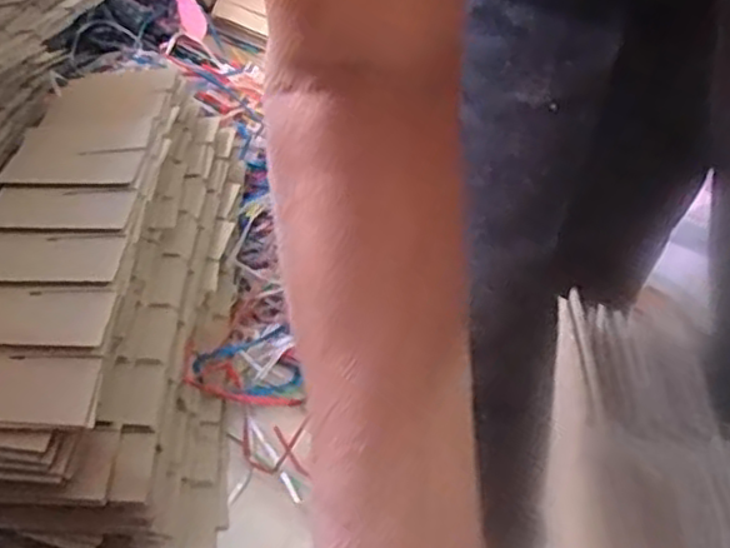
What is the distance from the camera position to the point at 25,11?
38.38 inches

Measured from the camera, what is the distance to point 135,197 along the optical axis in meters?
0.97

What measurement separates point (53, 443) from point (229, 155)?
24.80 inches

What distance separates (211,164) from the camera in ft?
3.98

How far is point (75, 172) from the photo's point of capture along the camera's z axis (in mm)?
997

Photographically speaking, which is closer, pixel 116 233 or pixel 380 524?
pixel 380 524

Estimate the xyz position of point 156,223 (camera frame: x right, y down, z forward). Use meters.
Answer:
(-0.271, -0.066, 1.023)

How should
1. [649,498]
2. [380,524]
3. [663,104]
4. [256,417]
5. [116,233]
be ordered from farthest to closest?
[256,417]
[116,233]
[663,104]
[649,498]
[380,524]

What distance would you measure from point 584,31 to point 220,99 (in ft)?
3.71

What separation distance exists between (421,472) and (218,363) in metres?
0.80

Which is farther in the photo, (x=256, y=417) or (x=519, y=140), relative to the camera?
(x=256, y=417)

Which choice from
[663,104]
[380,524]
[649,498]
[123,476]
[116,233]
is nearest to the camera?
[380,524]

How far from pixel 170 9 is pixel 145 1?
0.187 feet

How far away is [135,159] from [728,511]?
0.84m

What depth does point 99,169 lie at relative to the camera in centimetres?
100.1

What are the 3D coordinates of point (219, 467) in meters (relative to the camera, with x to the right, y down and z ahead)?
(-0.172, 0.222, 0.957)

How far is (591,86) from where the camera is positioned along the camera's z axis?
442 mm

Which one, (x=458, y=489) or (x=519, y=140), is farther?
(x=519, y=140)

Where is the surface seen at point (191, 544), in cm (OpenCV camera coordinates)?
(-18.4, 28.2, 87.3)

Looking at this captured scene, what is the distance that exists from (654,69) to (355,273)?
0.24 metres

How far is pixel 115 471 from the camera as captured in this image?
0.81 metres

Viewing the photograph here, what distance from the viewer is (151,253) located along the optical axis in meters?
1.00

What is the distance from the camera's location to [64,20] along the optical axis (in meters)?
1.03
